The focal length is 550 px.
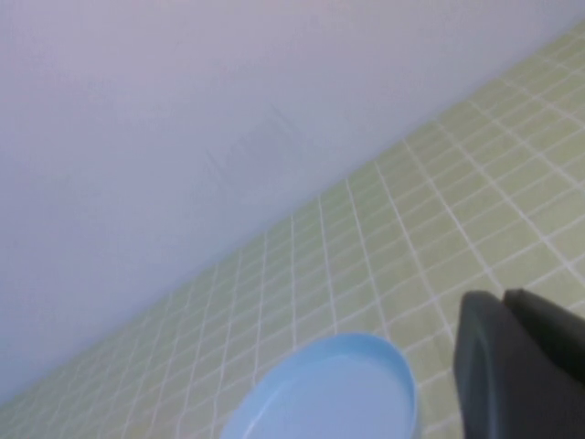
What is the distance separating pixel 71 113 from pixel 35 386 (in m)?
0.489

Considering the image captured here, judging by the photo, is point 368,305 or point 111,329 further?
point 111,329

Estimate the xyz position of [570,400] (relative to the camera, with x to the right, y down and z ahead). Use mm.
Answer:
(37, 22, 74)

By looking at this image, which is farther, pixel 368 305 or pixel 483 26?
pixel 483 26

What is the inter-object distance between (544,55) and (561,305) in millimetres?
433

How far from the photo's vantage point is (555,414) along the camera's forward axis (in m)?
0.070

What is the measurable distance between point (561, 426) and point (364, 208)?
62.1 centimetres

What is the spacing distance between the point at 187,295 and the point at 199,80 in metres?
0.312

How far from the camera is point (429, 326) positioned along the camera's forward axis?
1.470 ft

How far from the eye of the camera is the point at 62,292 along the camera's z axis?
0.865m

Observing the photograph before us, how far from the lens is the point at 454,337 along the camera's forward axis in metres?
0.421

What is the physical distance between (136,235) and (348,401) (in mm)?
492

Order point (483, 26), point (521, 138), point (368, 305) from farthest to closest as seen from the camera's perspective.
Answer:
point (483, 26) → point (521, 138) → point (368, 305)

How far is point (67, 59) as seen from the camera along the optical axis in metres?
0.697

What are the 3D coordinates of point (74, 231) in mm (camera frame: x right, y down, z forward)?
(-315, 1, 814)

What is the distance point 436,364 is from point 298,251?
31.9 centimetres

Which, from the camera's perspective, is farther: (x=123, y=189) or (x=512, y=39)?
(x=123, y=189)

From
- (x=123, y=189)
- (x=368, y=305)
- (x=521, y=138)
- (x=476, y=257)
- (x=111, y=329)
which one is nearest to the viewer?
(x=476, y=257)

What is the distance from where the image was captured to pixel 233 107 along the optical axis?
73.7 centimetres

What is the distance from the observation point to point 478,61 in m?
0.723

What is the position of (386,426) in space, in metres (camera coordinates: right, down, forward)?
(0.067, 0.137, 0.392)

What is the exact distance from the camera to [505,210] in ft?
1.648

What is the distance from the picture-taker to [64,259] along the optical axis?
2.741 ft
